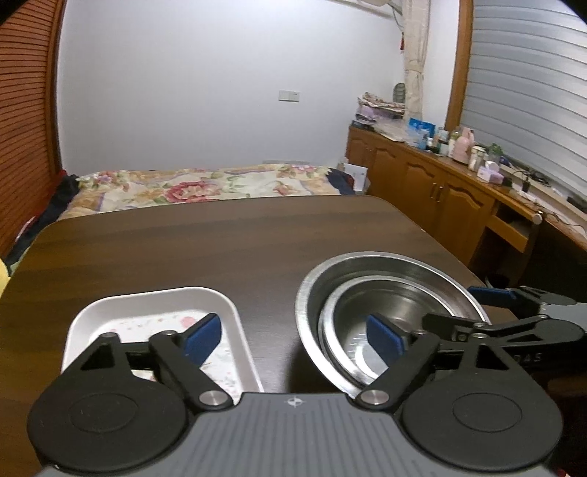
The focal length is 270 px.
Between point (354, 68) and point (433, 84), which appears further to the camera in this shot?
point (354, 68)

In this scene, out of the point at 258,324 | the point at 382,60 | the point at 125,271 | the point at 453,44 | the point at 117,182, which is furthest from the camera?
the point at 382,60

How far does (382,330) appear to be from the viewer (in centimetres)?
11.8

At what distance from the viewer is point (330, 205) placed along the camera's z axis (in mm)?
502

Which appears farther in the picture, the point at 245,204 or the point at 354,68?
the point at 354,68

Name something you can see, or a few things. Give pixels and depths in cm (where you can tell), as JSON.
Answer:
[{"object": "floral cover", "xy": [191, 187], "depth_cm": 120.3}, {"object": "dark brown wooden table", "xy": [206, 242], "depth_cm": 35.4}, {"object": "white rectangular tray", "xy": [154, 305], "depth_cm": 21.9}, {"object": "larger bowl", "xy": [389, 272], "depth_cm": 23.9}, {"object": "smaller bowl", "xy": [361, 330]}]

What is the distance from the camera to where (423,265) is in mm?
231

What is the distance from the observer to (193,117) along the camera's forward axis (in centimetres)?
183.5

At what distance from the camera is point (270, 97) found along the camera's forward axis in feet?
6.39

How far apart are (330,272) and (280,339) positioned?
3.05 inches

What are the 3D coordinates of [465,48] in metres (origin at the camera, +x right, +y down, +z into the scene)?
(1.250, -1.535, 1.303)

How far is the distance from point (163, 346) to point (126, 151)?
90.84 inches

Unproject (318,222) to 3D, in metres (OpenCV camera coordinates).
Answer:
(0.033, -0.051, 0.440)

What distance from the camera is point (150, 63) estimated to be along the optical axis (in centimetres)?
145.5

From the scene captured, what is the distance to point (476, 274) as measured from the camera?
1317 mm

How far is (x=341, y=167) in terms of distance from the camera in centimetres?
227.5

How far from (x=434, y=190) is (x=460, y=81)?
3.239ft

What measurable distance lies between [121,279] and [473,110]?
7.223 feet
